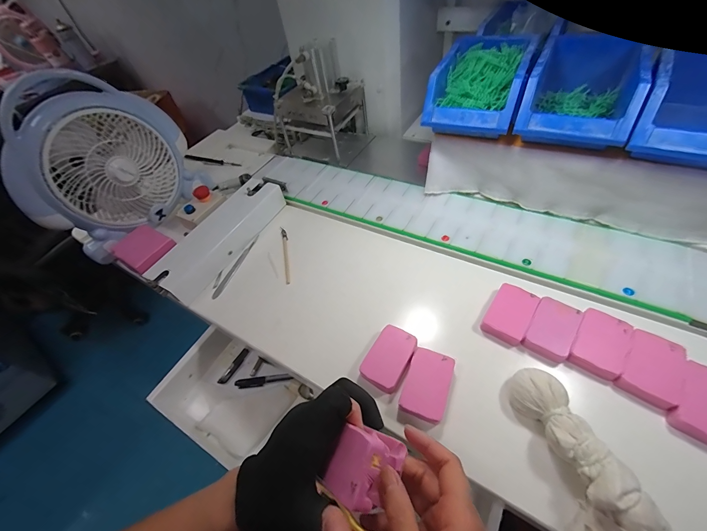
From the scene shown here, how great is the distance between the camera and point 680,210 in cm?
38.4

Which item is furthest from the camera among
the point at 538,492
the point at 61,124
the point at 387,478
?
the point at 61,124

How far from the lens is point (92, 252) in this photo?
51.9 centimetres

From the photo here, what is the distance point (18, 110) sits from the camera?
41.3 cm

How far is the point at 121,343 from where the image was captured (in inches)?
54.60

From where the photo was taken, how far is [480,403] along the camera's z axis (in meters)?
0.325

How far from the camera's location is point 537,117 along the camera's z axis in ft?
1.282

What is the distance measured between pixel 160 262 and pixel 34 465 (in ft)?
4.766

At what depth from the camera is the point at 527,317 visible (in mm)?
360

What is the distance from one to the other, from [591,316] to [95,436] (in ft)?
6.002

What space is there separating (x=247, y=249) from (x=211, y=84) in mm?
1192

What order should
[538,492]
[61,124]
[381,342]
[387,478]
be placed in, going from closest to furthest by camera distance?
[387,478] → [538,492] → [381,342] → [61,124]

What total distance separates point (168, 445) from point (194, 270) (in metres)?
1.401

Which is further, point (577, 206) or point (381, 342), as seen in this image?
point (577, 206)

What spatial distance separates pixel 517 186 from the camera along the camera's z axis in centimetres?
48.1

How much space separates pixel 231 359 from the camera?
50.6 cm

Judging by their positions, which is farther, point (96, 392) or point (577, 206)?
point (96, 392)

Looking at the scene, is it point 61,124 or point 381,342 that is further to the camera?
point 61,124

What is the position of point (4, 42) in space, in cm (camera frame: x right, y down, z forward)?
(-157.2, -100.3, 136.0)

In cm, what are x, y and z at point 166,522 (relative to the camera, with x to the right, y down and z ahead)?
(-15.8, 21.7, 25.5)

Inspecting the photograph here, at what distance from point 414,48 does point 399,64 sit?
0.062 m

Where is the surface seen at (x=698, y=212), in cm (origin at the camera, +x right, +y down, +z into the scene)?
(42.8, -6.5, 37.5)

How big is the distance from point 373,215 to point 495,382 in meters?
0.311
